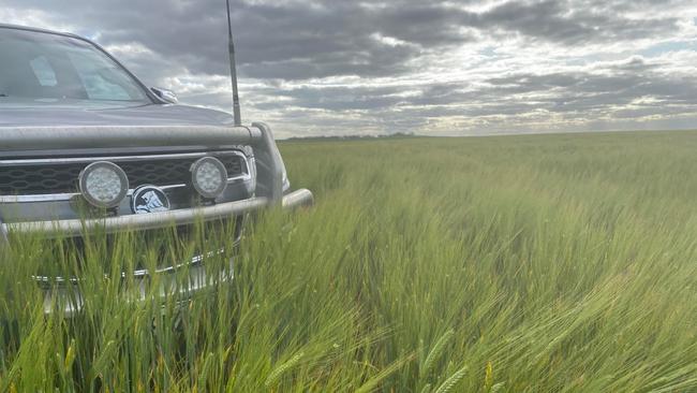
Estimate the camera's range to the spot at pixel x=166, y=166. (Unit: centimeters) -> 265.4 centimeters
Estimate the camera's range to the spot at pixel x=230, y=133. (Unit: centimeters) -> 282.9 centimeters
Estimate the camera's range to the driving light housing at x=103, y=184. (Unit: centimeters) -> 235.0 centimeters
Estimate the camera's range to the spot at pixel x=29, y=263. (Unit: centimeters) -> 188.6 centimeters
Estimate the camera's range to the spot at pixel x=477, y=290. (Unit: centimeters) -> 224.7 centimeters
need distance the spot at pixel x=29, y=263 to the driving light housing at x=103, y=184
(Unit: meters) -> 0.523 meters
